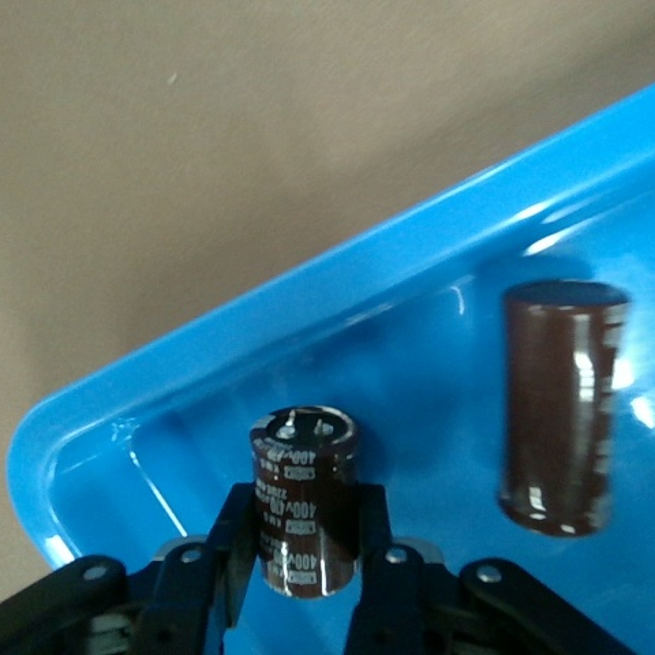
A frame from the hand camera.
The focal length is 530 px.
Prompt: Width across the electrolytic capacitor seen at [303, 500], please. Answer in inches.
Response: About 1 in

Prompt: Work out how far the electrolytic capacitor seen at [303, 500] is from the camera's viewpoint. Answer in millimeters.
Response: About 133 mm

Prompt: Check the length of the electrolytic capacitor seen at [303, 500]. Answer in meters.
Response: About 0.05 m

